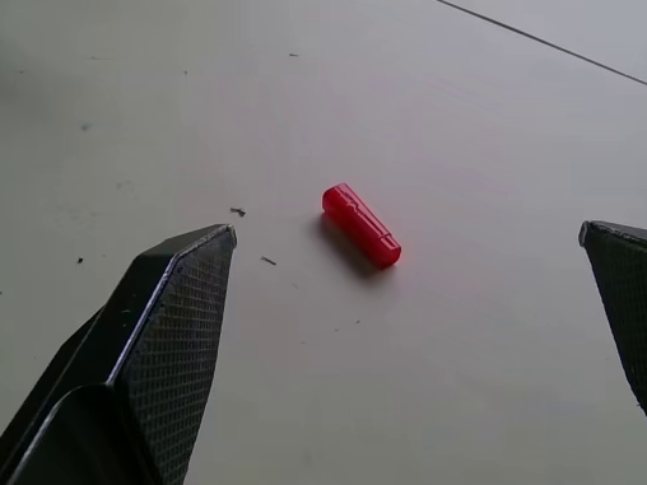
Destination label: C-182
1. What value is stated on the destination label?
The destination label states C-182.
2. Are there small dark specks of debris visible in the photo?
Yes, several small dark specks of debris are visible.
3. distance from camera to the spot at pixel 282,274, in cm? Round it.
Around 16 cm
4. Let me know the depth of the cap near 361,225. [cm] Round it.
Around 17 cm
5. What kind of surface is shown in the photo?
The photo shows a flat, smooth, pale whitish-grey surface.
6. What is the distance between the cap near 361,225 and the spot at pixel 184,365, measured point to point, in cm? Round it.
Around 10 cm
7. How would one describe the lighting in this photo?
Dim and soft, with faint shadows.
